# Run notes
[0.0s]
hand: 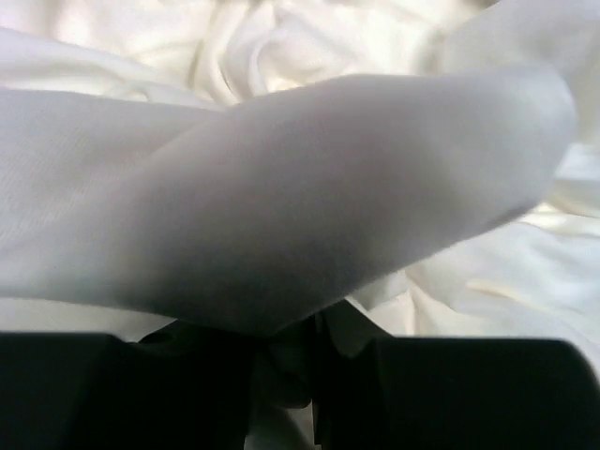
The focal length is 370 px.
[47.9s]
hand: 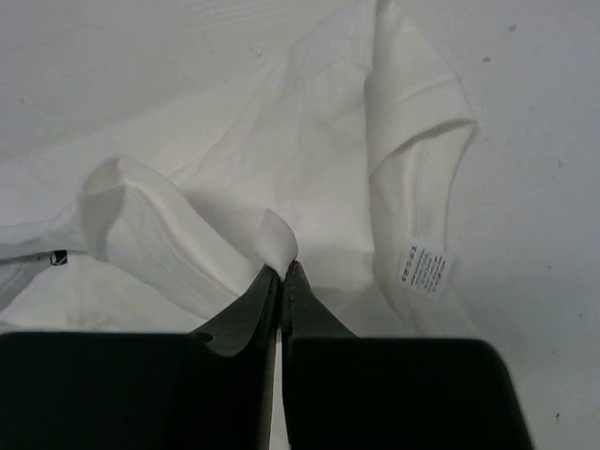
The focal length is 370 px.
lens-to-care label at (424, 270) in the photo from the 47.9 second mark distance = 22.4 centimetres.
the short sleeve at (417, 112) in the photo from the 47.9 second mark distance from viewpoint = 22.2 centimetres.
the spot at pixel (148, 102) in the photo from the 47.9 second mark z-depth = 25.4 centimetres.
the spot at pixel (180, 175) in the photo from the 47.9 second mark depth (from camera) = 25.1 centimetres.
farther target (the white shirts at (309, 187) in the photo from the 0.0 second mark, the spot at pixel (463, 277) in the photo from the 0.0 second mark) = The spot at pixel (463, 277) in the photo from the 0.0 second mark.
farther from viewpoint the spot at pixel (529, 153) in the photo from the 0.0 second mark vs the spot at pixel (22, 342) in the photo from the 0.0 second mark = The spot at pixel (529, 153) in the photo from the 0.0 second mark.
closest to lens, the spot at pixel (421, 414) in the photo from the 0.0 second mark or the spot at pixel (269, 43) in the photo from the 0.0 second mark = The spot at pixel (421, 414) in the photo from the 0.0 second mark.
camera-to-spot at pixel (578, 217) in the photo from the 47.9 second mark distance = 20.8 centimetres.
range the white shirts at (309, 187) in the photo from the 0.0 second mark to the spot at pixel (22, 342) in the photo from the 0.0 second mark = 6.8 centimetres.
